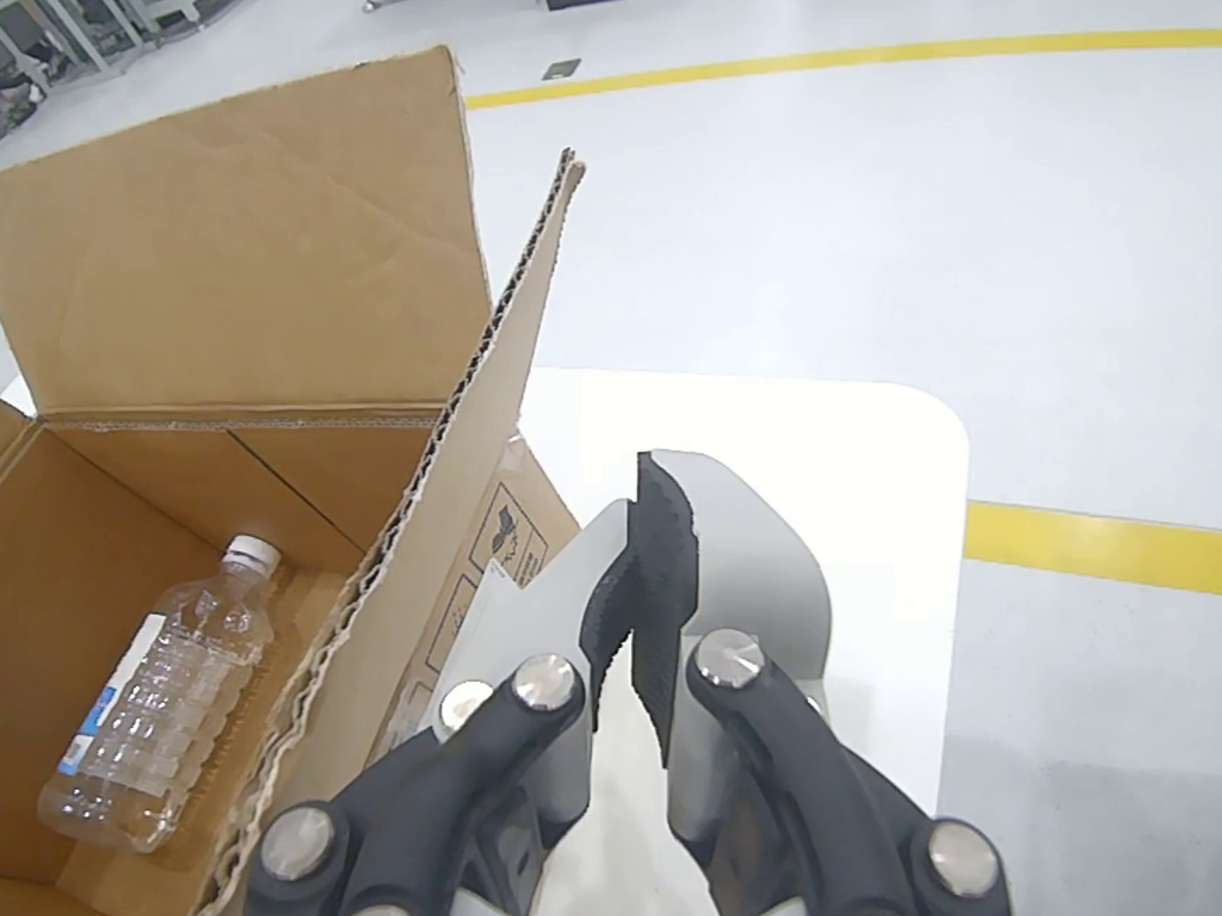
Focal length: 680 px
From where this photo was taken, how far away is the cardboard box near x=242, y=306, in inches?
11.1 in

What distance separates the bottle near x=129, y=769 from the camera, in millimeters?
351 mm

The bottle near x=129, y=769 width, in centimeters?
6.5 cm

